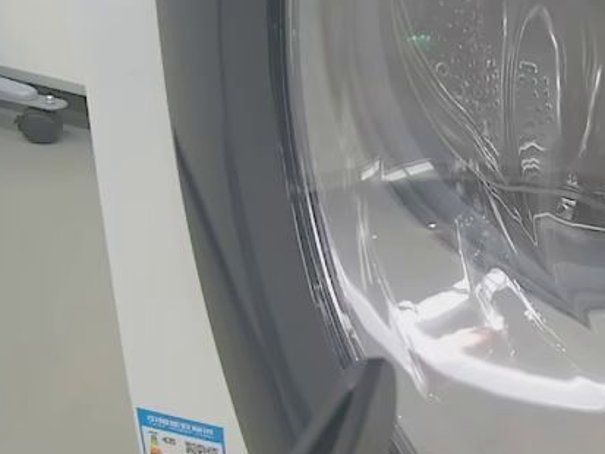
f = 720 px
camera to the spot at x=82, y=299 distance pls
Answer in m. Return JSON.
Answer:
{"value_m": 0.912}
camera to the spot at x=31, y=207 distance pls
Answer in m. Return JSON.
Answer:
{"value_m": 1.099}
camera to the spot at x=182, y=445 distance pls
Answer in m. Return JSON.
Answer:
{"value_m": 0.562}
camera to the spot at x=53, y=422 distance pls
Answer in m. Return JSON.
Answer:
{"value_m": 0.744}
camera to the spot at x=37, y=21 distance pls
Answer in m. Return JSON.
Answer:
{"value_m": 1.225}
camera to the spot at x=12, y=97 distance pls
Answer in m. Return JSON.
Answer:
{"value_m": 1.291}
